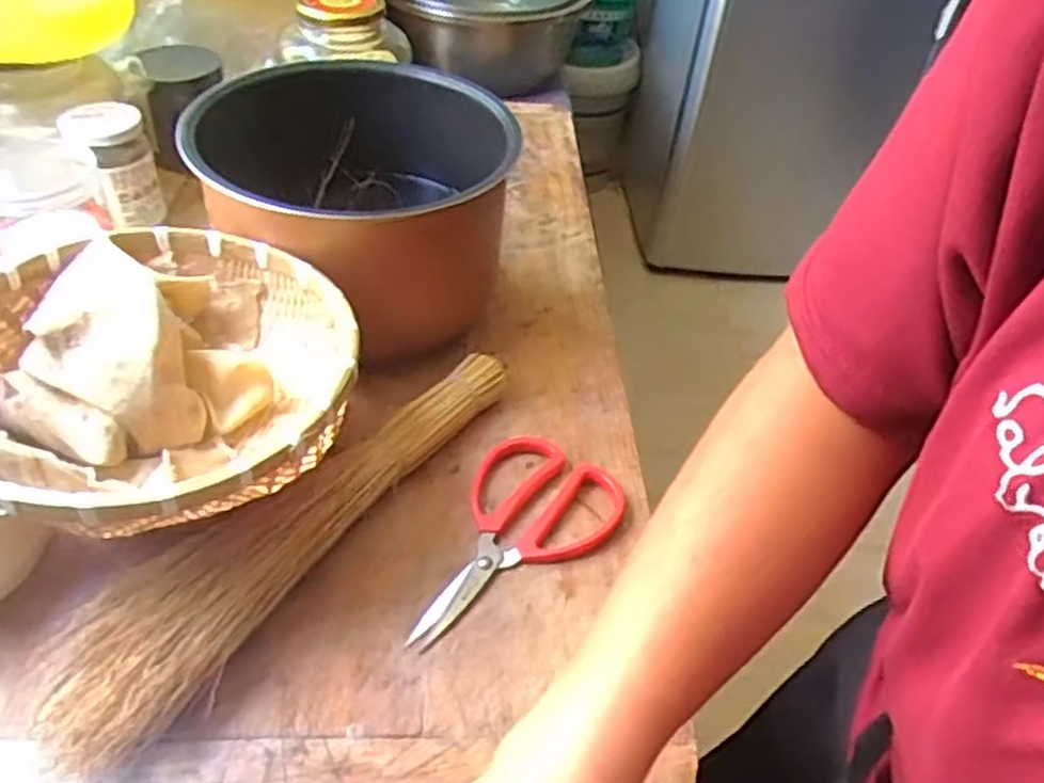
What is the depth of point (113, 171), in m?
0.650
